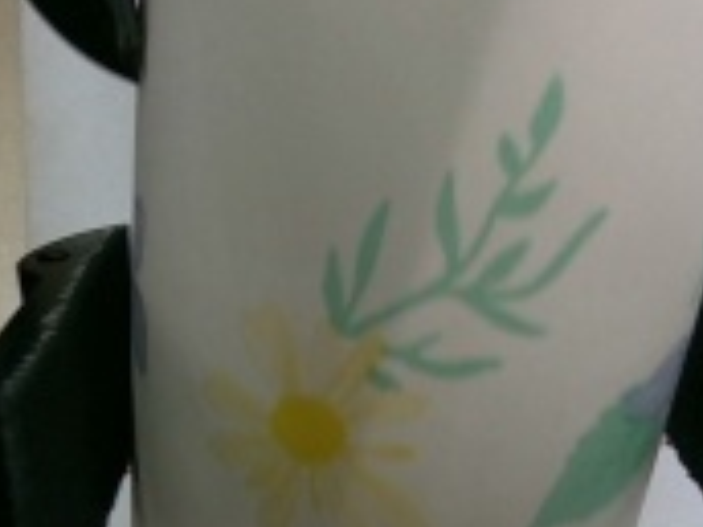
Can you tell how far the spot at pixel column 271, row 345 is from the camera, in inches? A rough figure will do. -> about 3 in
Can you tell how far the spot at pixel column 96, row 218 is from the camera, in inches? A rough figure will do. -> about 7 in
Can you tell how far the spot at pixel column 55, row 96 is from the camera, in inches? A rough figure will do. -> about 8 in
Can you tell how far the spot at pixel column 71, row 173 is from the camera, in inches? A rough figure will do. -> about 7 in
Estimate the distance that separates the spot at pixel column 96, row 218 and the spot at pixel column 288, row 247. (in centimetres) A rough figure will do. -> about 13 cm
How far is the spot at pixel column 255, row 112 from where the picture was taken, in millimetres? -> about 62 mm
